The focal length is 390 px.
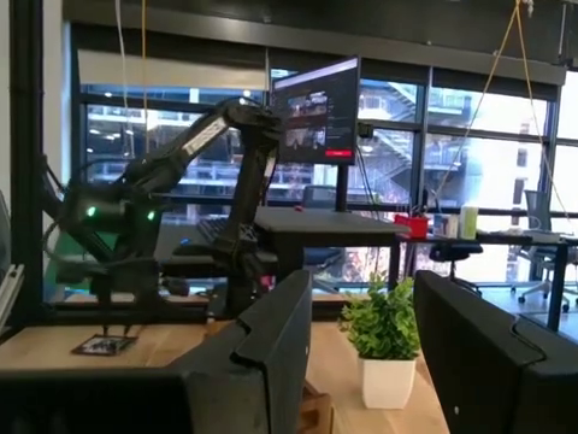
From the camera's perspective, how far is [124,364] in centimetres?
59.0

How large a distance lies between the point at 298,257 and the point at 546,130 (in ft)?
13.202

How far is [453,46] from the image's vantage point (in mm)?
3570

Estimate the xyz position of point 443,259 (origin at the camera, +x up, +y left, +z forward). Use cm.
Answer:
(-40.0, -144.8, 351.5)

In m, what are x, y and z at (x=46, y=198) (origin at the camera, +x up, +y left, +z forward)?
(0.032, 0.408, 0.709)

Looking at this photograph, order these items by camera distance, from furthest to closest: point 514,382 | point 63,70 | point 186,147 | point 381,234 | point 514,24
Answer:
point 514,24 → point 63,70 → point 381,234 → point 186,147 → point 514,382

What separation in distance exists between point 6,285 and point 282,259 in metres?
0.609

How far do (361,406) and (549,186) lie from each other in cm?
446.5

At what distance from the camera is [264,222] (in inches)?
47.26

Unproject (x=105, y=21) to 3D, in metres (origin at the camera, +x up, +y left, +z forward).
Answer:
(1.526, 1.418, 3.207)

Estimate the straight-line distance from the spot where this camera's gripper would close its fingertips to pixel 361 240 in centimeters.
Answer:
107.9

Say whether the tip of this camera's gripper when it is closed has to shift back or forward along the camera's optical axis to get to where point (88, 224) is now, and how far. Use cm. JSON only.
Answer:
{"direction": "forward", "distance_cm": 45.1}

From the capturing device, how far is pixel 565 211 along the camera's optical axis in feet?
13.101

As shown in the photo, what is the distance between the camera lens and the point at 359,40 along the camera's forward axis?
11.305ft

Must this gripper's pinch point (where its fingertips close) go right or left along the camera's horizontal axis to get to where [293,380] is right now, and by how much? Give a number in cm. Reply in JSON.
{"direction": "left", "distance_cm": 2.2}

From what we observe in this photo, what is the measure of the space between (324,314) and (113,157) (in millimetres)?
3044

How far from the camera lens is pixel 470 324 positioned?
2.74 inches

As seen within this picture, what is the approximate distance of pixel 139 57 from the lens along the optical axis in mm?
3287

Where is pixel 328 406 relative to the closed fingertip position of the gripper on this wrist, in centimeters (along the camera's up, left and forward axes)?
(-17.6, -1.8, 29.0)

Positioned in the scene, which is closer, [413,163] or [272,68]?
[272,68]

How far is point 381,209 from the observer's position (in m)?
3.713

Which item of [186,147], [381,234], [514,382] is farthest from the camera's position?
[381,234]

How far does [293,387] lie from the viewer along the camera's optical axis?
8.1 cm

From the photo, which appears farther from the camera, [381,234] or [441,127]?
[441,127]

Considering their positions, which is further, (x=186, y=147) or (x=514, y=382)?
(x=186, y=147)

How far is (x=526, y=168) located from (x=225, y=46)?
3.262m

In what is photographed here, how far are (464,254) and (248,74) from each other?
2532 millimetres
